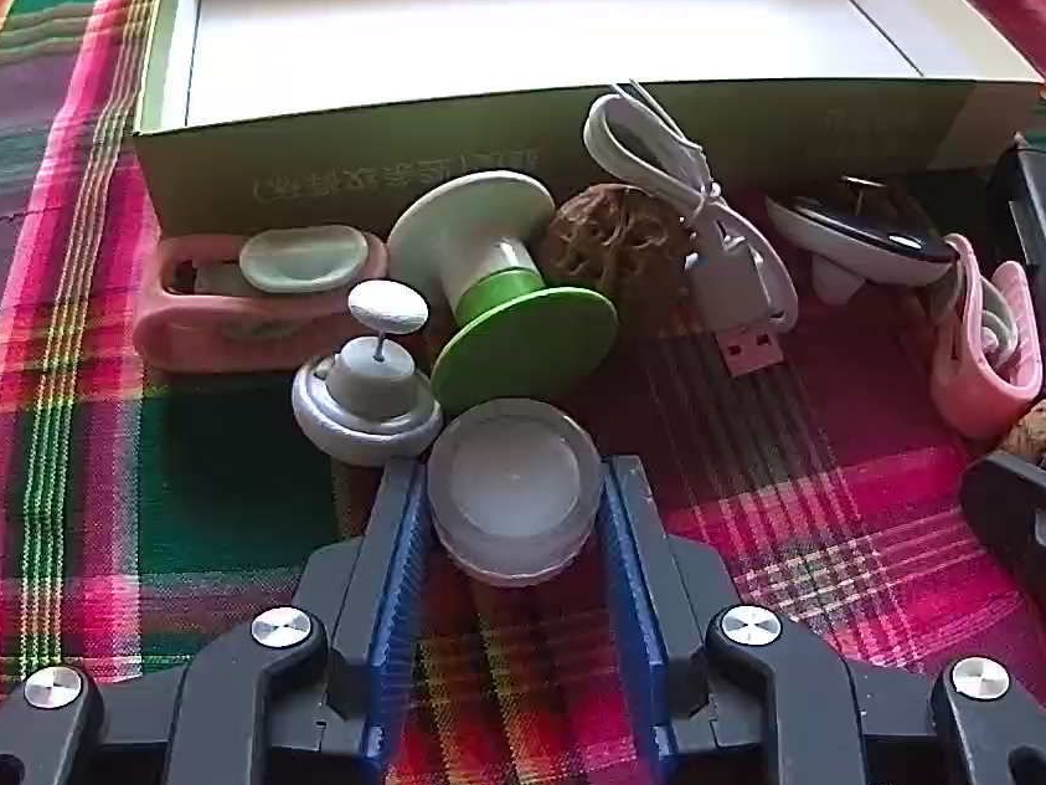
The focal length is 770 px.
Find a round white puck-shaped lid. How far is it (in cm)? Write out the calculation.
Pixel: (514, 488)
Opposite edges: (514, 399), (514, 586)
Size in pixels = 586 - 399 = 187 px
Real size ≈ 3.0 cm
Depth = focal length * real size / size in pixels = 770 * 3.0 / 187 = 12.4 cm
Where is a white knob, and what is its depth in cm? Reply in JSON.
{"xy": [371, 393], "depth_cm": 11.6}
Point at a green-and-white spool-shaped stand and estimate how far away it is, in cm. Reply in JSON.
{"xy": [499, 268], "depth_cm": 12.9}
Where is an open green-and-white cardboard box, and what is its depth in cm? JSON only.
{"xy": [387, 157], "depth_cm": 14.5}
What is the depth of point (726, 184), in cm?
17.9
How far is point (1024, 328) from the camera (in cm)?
14.4
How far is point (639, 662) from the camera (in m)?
0.078
